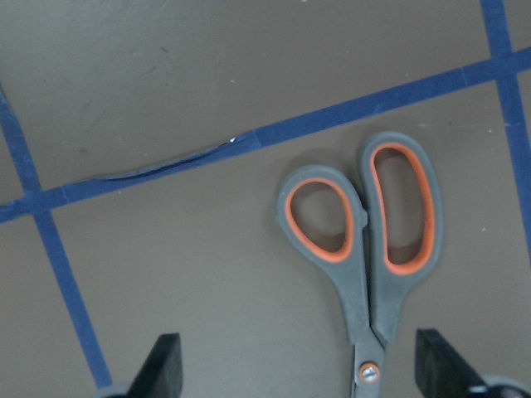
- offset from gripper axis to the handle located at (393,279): Right by 5 cm, up by 1 cm.
